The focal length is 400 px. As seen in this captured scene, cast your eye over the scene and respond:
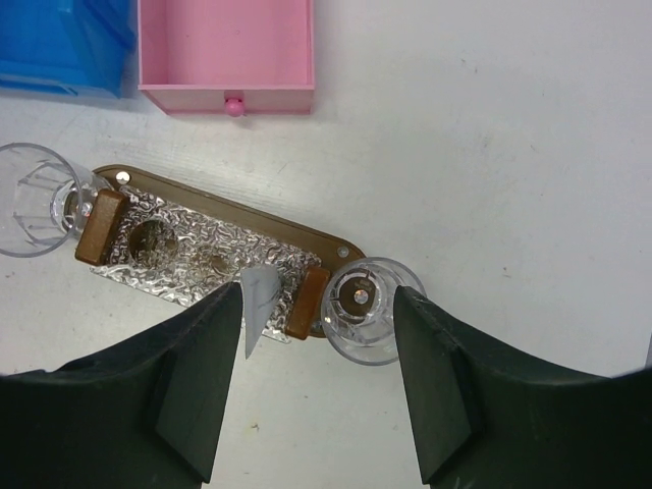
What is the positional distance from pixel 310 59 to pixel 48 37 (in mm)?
265

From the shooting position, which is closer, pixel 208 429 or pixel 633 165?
pixel 208 429

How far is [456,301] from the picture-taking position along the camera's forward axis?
16.88 inches

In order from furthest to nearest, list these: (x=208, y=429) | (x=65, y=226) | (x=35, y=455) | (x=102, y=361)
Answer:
1. (x=65, y=226)
2. (x=208, y=429)
3. (x=102, y=361)
4. (x=35, y=455)

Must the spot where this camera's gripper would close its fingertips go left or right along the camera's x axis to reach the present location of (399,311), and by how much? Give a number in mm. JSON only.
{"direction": "right", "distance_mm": 29}

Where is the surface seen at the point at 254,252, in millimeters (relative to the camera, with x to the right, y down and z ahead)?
(-56, 7, 321)

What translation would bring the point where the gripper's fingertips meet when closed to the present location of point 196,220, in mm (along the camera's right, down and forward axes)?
(-98, -36, 168)

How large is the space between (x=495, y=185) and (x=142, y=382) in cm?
43.1

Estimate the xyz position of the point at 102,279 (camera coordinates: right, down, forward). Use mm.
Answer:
(-224, 37, 403)

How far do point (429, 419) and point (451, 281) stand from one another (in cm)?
34.4

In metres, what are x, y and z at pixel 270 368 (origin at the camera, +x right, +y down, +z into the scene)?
(-0.055, 0.130, 0.416)

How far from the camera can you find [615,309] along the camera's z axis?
0.441 meters

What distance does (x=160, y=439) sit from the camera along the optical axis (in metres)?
0.076

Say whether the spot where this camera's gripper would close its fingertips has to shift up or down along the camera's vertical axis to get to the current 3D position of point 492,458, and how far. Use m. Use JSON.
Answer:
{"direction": "down", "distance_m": 0.018}

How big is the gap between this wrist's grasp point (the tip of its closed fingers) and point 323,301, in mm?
166

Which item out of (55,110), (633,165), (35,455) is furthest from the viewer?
(633,165)

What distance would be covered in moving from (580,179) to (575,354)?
0.192 meters

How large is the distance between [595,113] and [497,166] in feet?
0.419

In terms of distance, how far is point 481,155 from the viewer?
1.408 feet

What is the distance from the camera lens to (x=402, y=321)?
0.134m

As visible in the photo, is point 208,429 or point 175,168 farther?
point 175,168

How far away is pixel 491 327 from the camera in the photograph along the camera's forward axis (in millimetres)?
432

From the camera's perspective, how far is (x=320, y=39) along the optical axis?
0.416m

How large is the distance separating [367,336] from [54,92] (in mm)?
379

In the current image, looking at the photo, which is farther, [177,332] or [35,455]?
[177,332]

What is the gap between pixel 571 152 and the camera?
17.17 inches

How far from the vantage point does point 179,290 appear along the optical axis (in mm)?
317
